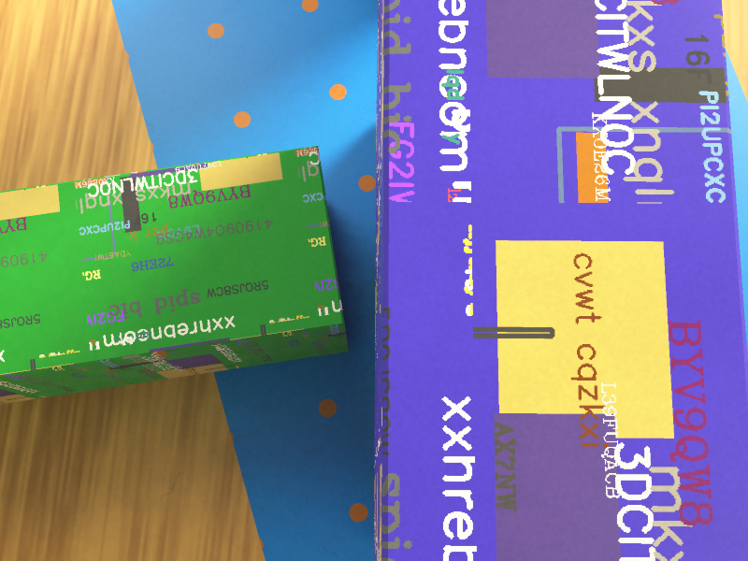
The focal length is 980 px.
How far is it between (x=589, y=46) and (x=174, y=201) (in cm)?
24.8

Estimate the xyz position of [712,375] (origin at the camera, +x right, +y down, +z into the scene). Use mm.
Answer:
(47, 13, 136)

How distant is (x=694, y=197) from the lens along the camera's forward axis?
0.14 m

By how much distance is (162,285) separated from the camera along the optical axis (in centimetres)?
36.3

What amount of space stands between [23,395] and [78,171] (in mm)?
106

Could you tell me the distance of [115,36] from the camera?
46.2 centimetres

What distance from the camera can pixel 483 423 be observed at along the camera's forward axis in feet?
0.44

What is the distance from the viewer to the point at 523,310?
0.14m

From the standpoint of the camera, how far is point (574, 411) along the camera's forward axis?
135mm

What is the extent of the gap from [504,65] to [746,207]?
13.21 inches

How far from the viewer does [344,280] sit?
0.44 meters

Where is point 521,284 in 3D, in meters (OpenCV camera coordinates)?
(0.021, 0.001, 0.138)

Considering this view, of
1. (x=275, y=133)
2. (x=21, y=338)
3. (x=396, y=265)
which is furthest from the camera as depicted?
(x=275, y=133)

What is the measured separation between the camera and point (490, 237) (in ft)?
0.46

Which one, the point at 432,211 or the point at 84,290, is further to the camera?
the point at 84,290

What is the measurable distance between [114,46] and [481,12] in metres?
0.35

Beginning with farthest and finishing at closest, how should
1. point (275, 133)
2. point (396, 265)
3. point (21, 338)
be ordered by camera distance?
point (275, 133), point (21, 338), point (396, 265)

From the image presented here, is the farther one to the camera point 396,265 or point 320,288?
point 320,288

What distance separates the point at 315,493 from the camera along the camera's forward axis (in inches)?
16.49

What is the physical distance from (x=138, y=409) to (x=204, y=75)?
0.514 ft

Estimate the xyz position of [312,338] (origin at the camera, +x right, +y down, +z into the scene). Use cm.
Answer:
(-2.4, 2.3, 38.0)

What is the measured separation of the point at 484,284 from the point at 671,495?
3.8cm

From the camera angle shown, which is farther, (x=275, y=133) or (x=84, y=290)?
(x=275, y=133)
